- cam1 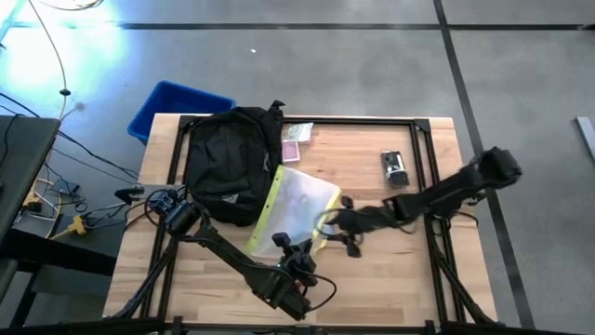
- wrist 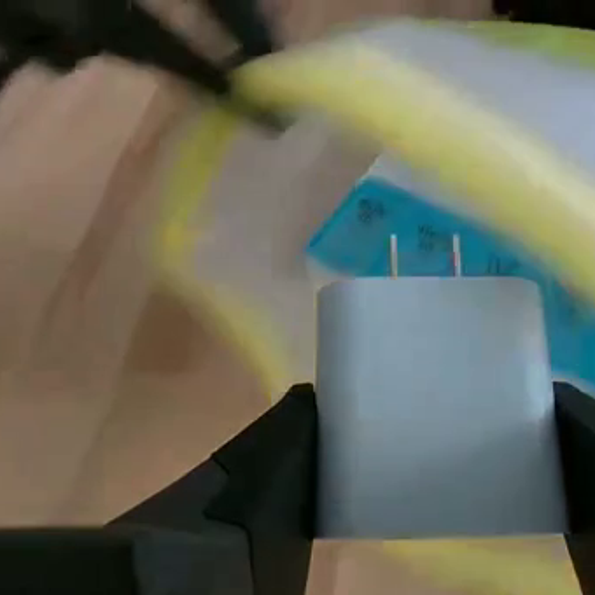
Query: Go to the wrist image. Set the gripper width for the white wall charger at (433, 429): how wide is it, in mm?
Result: approximately 36 mm
